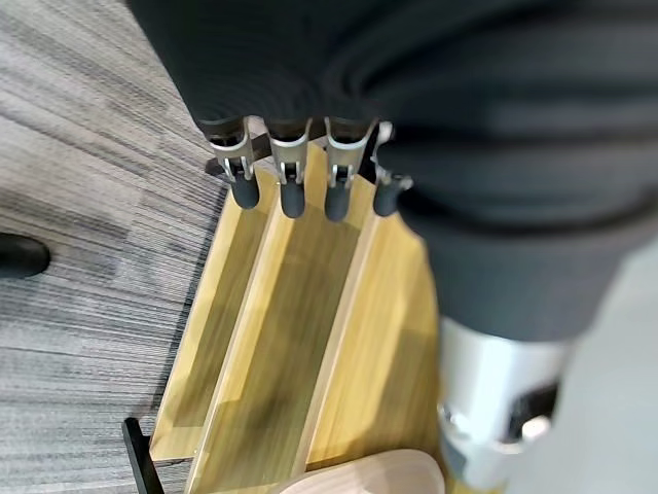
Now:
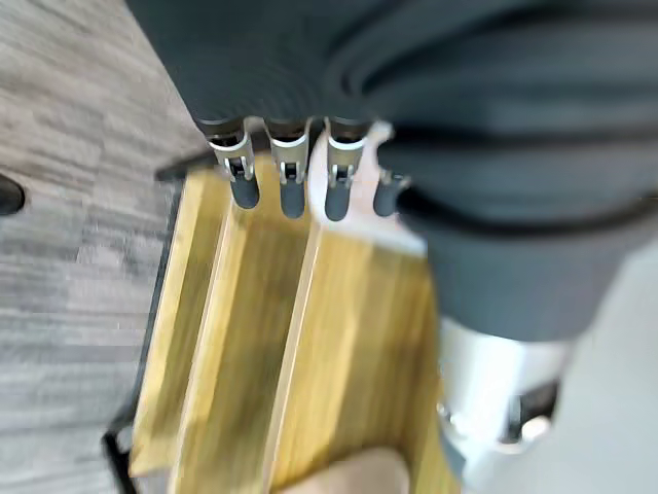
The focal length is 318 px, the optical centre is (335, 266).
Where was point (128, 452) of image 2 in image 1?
[149, 436]
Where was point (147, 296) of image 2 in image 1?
[185, 283]
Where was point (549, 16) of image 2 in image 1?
on the gripper
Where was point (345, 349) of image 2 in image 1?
[390, 337]
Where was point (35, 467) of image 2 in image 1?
[58, 442]
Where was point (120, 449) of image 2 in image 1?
[143, 432]
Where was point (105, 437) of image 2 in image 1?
[129, 420]
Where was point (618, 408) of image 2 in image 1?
out of view
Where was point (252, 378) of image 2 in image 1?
[285, 366]
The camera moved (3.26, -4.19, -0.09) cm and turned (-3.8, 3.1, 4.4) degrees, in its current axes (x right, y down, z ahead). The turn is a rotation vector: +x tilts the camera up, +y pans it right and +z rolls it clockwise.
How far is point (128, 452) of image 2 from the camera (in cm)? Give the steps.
Match in image 1: (149, 436)
Lens distortion: small
Without the rotation = (149, 436) rotated by (3.8, -3.1, -4.4) degrees = (145, 429)
Disparity in y = 429 - 452 = -23 px
Pixels from centre = 429 - 266 = 163 px
Depth = (focal length * move down - pixels from centre * move ahead) / disparity = (318 * (-4.19) - 163 * (-0.09)) / (-23) = (-1332.42 - (-14.67)) / (-23) = -1317.75 / (-23) = 57.3 cm
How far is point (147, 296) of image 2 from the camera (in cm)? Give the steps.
Match in image 1: (185, 283)
Lens distortion: small
Without the rotation = (185, 283) rotated by (3.8, -3.1, -4.4) degrees = (165, 274)
Disparity in y = 274 - 296 = -22 px
Pixels from centre = 274 - 266 = 8 px
Depth = (focal length * move down - pixels from centre * move ahead) / disparity = (318 * (-4.19) - 8 * (-0.09)) / (-22) = (-1332.42 - (-0.72)) / (-22) = -1331.7 / (-22) = 60.5 cm
